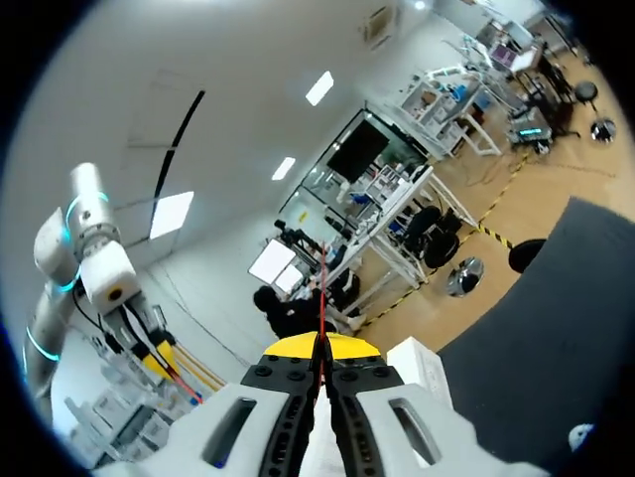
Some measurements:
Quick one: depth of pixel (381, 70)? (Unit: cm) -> Depth: 319.9 cm.
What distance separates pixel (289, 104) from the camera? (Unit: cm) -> That's 257.8 cm.
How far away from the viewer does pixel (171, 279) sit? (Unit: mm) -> Around 2357 mm.
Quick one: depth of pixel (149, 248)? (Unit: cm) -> It's roughly 203.0 cm from the lens.
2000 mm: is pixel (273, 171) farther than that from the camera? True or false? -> True.
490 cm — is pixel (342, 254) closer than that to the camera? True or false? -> True.
